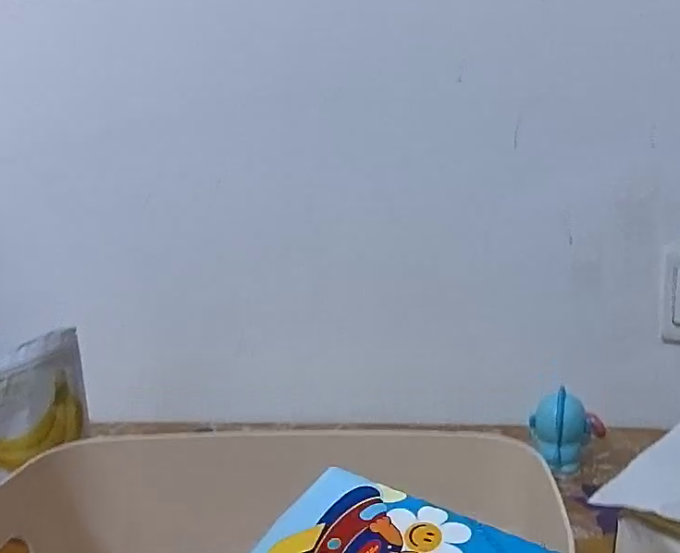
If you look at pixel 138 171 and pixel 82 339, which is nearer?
pixel 138 171

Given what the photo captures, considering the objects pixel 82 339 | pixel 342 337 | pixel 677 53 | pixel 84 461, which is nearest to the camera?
pixel 84 461

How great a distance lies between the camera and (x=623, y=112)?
0.562m

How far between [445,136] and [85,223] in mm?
373

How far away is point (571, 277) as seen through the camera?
0.601 metres

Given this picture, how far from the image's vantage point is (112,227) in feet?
2.267

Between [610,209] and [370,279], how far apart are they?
22.7 centimetres

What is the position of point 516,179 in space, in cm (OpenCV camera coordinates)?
(15.3, -9.0, 59.6)

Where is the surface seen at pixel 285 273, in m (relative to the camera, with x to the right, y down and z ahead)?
(-0.052, -0.004, 0.660)

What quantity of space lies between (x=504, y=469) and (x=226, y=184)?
0.417m

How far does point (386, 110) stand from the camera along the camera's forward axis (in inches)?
24.02

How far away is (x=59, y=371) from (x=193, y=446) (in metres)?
0.213

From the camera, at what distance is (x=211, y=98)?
0.641 meters

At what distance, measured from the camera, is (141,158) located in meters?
0.668

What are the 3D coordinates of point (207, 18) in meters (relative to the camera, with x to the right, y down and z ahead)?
(-0.127, -0.253, 0.627)

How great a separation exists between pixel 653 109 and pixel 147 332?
53.6 centimetres

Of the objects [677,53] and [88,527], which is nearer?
[88,527]

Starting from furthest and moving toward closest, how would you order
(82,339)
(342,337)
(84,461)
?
(82,339), (342,337), (84,461)

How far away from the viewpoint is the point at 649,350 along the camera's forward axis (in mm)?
594

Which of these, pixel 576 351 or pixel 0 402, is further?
pixel 576 351

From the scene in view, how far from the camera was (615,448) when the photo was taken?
22.30 inches

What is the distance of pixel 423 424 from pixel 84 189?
425 millimetres

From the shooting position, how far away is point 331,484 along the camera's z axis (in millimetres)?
143
